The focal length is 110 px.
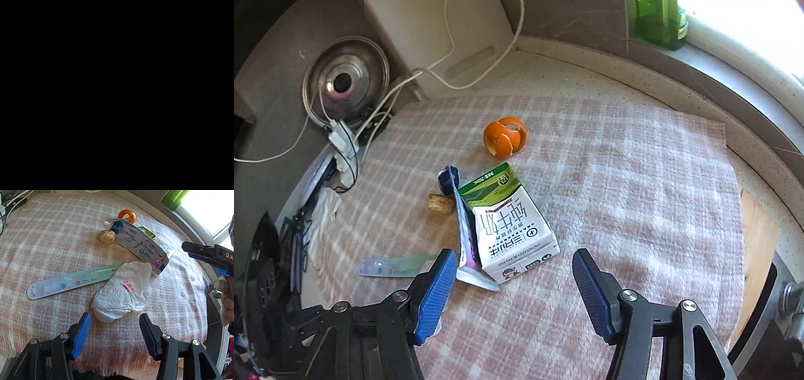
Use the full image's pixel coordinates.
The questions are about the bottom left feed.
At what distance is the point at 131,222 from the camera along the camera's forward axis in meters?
0.261

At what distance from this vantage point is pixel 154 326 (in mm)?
88

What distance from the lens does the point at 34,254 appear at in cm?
15.2

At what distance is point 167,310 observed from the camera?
0.197 metres

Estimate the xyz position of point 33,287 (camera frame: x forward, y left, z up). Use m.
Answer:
(0.134, 0.131, -0.003)

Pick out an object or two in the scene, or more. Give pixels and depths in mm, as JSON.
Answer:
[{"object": "toothpaste tube", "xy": [140, 247], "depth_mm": 214}, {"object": "checked cloth", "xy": [47, 235], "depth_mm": 177}, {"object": "crumpled white wrapper", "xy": [122, 291], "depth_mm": 171}, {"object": "long toothbrush package", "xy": [72, 282], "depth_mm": 160}]

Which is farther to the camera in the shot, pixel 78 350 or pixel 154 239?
pixel 154 239

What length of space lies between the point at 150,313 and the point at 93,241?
183 millimetres

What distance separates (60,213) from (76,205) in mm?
70

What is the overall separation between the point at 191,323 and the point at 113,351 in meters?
0.206

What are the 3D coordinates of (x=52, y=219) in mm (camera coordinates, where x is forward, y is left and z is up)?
(198, 158, 164)

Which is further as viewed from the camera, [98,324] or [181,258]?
[181,258]

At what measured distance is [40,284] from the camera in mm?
140

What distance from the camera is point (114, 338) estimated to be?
145 millimetres

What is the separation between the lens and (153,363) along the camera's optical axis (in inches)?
5.95

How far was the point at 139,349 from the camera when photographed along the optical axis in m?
0.148

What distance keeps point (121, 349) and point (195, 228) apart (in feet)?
2.214

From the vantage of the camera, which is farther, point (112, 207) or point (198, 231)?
point (198, 231)
